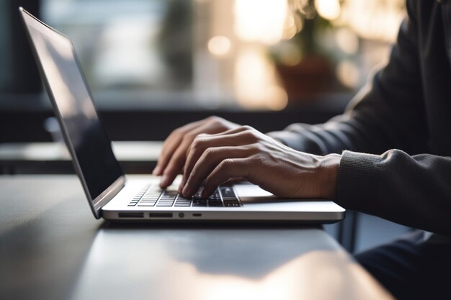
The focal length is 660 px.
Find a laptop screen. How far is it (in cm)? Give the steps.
Location: (74, 108)
Edge pixels: (25, 13), (106, 188)
Size in the image = √((106 − 25)² + (188 − 13)²) = 193 px
Real size ≈ 19.2 cm
Depth = focal length × real size / size in the image = 660 × 19.2 / 193 = 65.7 cm
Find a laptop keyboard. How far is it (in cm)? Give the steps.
Location: (181, 201)
Edge pixels: (132, 198), (238, 200)
Size in the image = √((238 − 132)² + (200 − 198)²) = 106 px
Real size ≈ 10.3 cm
Depth = focal length × real size / size in the image = 660 × 10.3 / 106 = 64.1 cm
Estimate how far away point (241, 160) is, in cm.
61.4
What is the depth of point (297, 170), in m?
0.64
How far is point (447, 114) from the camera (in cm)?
81.0
